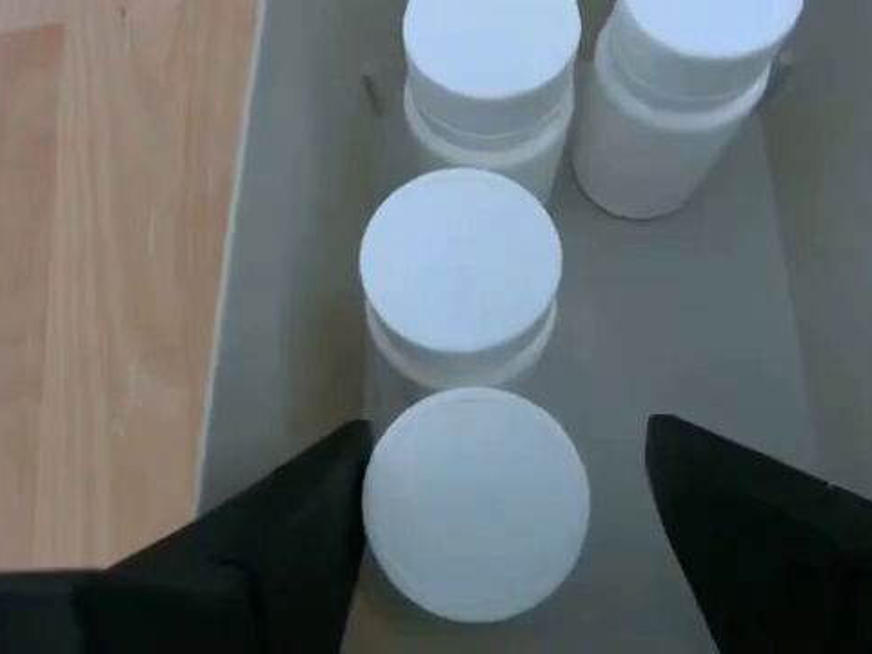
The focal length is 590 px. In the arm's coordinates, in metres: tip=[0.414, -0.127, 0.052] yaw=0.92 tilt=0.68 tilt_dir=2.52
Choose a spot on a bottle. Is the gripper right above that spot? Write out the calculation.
Bottle: at (475, 489)
Where the gripper would land: (506, 435)
Offset right in the picture ≈ -0.007 m
Offset up in the picture ≈ -0.011 m
Picture right, in the arm's axes = (cos(yaw), sin(yaw)) = (cos(0.92), sin(0.92)) = (0.606, 0.796)
Picture up, in the arm's axes = (-sin(yaw), cos(yaw)) = (-0.796, 0.606)
Move = offset right × picture right + offset up × picture up = -0.007 × (0.606, 0.796) + (-0.011) × (-0.796, 0.606) = (0.005, -0.012) m
New position = tip + move = (0.414, -0.127) + (0.005, -0.012) = (0.419, -0.139) m
Distance to move = √(0.005² + (-0.012)²) = 0.013 m
Lined up (within 0.02 m)? 0.013 < 0.02, so yes
